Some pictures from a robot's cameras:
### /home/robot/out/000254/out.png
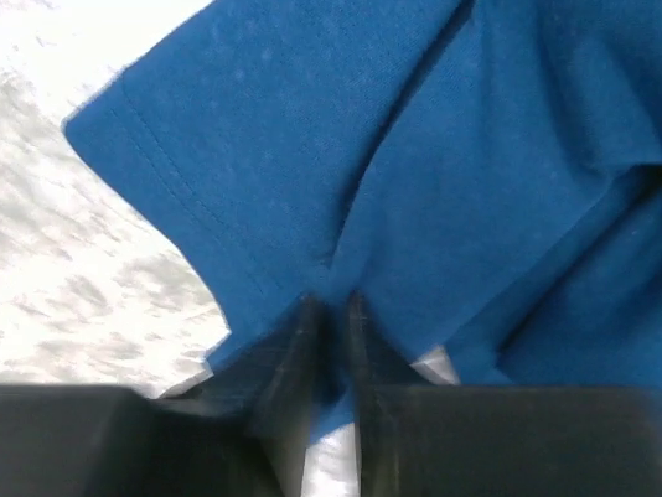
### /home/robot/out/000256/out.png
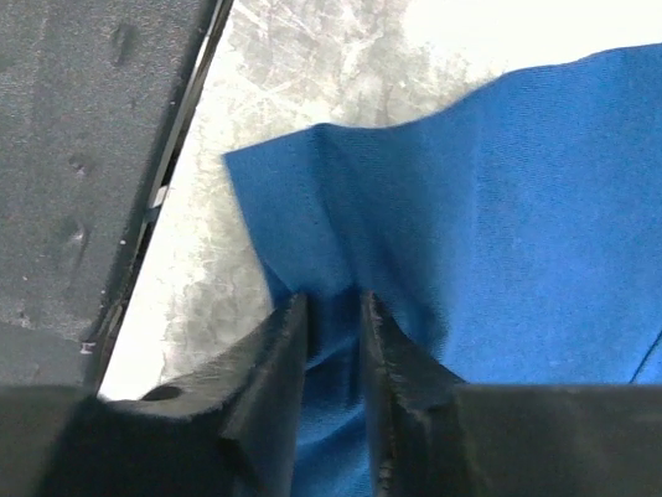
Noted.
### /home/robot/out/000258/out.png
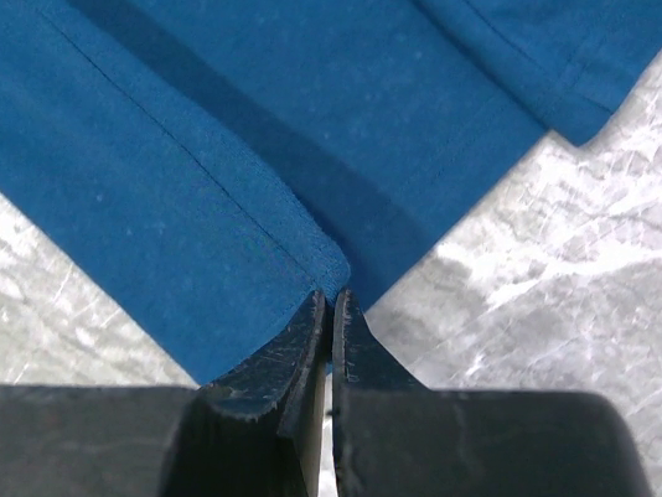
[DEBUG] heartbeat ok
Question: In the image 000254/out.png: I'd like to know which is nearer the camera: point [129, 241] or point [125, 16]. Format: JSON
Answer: {"estimate": "point [125, 16]"}

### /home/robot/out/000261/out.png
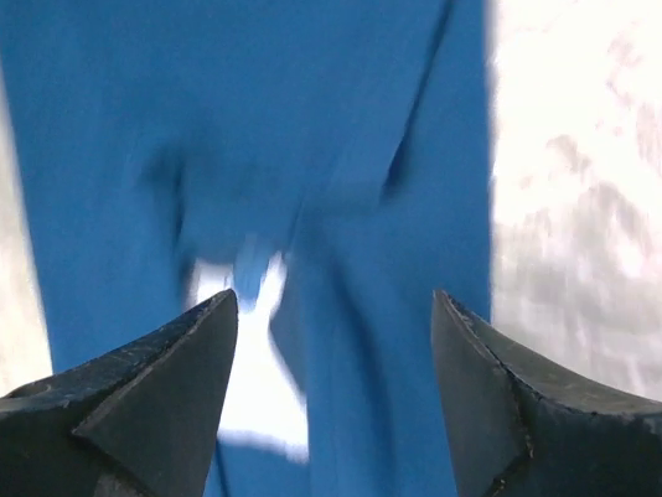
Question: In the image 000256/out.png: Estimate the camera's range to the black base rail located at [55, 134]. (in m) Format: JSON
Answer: {"estimate_m": 0.130}

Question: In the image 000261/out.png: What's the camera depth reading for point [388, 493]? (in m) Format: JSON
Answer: {"estimate_m": 0.236}

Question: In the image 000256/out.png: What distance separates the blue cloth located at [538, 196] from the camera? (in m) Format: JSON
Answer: {"estimate_m": 0.155}

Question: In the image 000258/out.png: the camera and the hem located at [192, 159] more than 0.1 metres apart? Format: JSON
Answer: {"estimate": true}

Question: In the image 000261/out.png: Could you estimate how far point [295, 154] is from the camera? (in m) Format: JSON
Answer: {"estimate_m": 0.209}

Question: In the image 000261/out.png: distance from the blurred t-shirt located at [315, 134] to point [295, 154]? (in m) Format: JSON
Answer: {"estimate_m": 0.012}

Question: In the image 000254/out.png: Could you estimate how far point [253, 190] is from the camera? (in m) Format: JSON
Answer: {"estimate_m": 0.146}

